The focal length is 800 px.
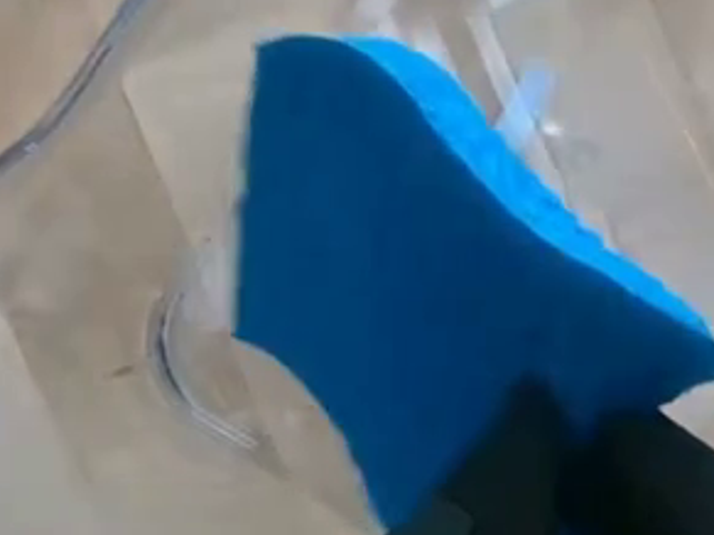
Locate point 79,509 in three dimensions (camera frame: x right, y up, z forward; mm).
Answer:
(-68, -61, 210)

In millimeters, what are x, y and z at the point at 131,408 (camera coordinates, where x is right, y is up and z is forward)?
(-56, -36, 212)

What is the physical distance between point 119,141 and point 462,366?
140mm

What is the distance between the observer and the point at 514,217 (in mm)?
97

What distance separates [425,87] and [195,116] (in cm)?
11.6

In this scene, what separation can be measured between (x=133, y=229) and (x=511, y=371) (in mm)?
140

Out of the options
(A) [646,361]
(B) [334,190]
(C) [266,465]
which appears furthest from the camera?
(C) [266,465]

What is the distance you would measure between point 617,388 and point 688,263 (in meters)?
0.139

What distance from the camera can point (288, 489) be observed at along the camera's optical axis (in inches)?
8.26

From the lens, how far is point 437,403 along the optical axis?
109 millimetres

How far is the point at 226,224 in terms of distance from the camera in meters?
0.214

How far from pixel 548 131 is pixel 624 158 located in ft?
0.075

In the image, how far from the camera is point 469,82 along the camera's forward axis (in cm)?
21.5

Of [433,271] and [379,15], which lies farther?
[379,15]

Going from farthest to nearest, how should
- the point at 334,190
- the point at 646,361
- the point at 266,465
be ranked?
the point at 266,465 → the point at 334,190 → the point at 646,361

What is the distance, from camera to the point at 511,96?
21.5 centimetres

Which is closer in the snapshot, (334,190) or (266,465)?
(334,190)

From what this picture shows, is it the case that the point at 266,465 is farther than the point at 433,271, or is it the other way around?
the point at 266,465

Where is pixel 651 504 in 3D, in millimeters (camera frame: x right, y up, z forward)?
(28, -22, 71)

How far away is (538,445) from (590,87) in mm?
157

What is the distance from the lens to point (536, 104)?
0.214 metres

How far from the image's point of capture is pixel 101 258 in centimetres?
21.4

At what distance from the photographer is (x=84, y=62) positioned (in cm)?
21.6
